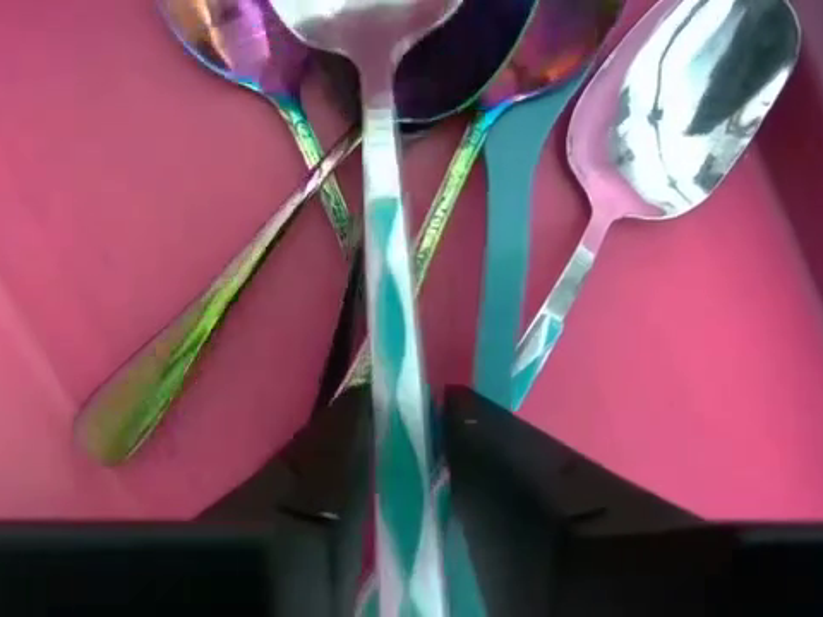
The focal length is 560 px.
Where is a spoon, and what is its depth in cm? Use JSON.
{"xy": [684, 88], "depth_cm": 11.0}
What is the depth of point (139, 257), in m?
0.12
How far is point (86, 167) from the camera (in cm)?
11.7
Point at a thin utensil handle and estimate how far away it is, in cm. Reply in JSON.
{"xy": [129, 403], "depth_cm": 11.8}
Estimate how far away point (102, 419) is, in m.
0.12
